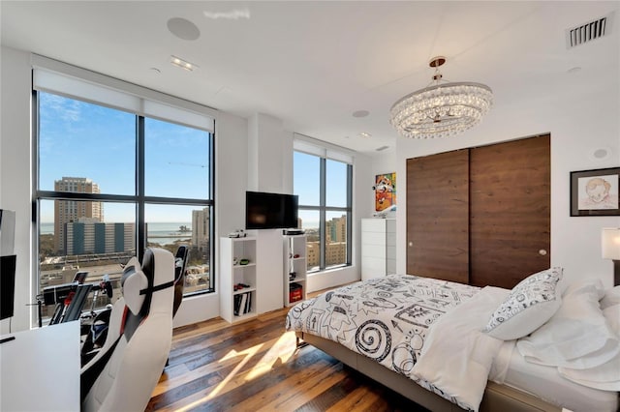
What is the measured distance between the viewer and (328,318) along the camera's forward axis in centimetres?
228

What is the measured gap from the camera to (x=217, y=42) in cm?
215

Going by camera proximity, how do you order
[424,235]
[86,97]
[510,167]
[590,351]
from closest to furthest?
[590,351]
[86,97]
[510,167]
[424,235]

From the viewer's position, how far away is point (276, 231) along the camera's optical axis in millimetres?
3990

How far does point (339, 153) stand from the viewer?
5402mm

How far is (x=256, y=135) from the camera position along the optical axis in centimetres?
377

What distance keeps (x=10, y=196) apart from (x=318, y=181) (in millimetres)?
4094

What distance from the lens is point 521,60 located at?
7.66 ft

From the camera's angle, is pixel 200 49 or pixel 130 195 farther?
pixel 130 195

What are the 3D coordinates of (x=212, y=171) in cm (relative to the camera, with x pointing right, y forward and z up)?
(-141, 368, 50)

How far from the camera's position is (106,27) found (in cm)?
201

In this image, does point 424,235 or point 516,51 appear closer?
point 516,51

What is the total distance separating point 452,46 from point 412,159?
2.19 metres

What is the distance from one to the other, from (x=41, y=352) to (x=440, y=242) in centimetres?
418

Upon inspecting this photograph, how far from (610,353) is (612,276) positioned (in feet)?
6.78

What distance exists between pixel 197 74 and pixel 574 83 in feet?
13.1

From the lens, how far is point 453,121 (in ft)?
7.79

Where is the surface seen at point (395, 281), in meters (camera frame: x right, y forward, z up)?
(1.01, 2.99, -0.89)

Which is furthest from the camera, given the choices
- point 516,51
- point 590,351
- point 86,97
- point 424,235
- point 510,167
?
point 424,235

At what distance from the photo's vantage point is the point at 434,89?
2.00m

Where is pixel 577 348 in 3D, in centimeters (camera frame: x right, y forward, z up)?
(144, 138, -77)

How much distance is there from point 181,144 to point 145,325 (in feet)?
9.48

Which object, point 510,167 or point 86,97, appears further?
point 510,167
